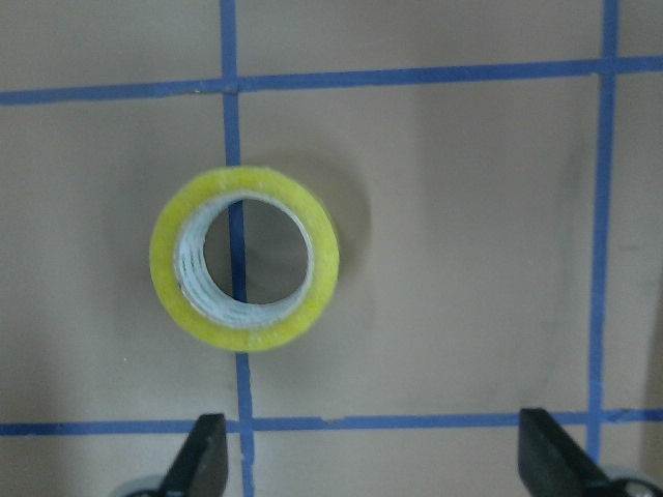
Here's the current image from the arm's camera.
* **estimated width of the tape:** 11.0 cm.
